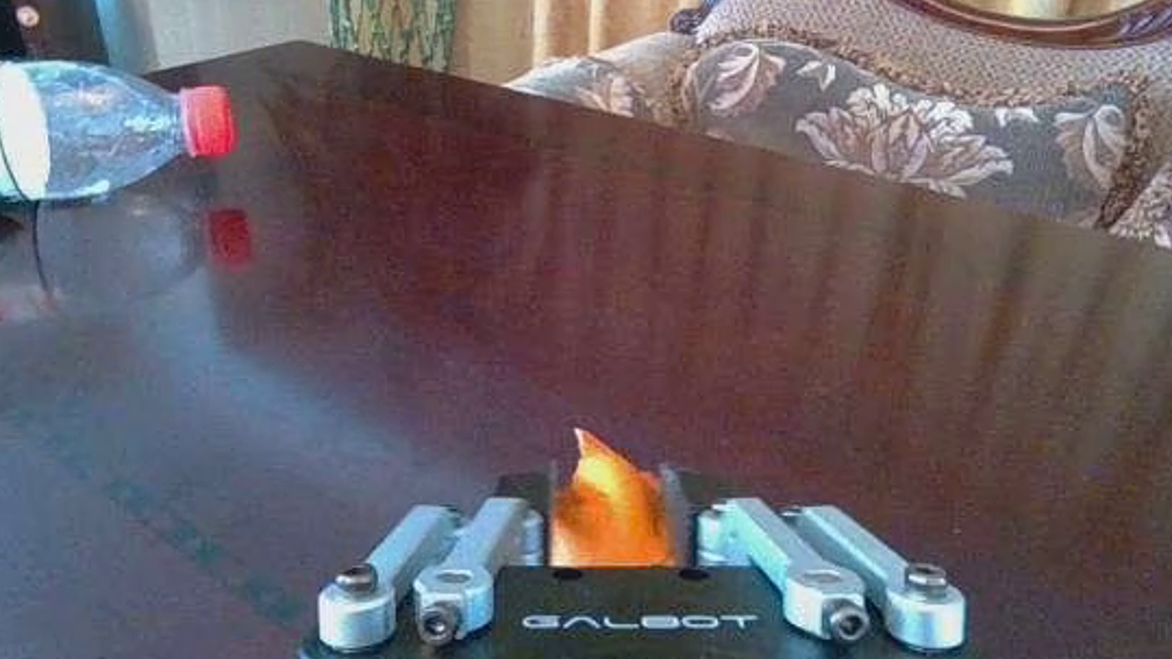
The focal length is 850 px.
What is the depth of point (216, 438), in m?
0.257
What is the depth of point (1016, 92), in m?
1.311
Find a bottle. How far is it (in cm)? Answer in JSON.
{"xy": [44, 129], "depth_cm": 37.0}
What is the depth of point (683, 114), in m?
1.445
